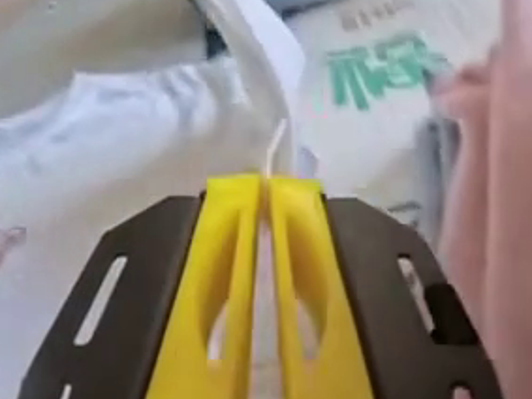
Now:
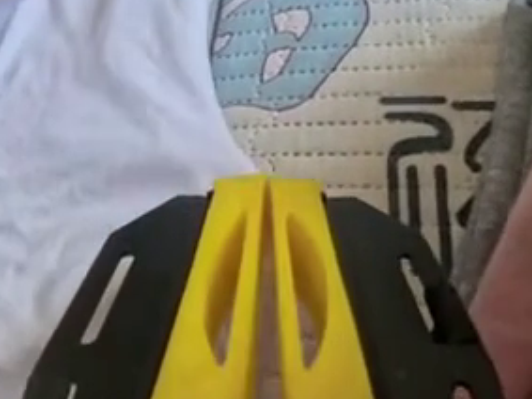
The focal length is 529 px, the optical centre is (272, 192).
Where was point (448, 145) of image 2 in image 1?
hidden
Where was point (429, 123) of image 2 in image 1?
hidden
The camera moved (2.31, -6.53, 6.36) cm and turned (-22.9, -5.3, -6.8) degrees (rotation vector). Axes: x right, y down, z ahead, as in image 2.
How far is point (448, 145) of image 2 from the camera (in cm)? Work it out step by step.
Same point in image 1: hidden, so can't triangulate
Estimated depth ~ 22.6 cm
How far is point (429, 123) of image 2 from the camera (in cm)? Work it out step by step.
Same point in image 1: hidden, so can't triangulate
Estimated depth ~ 23.4 cm
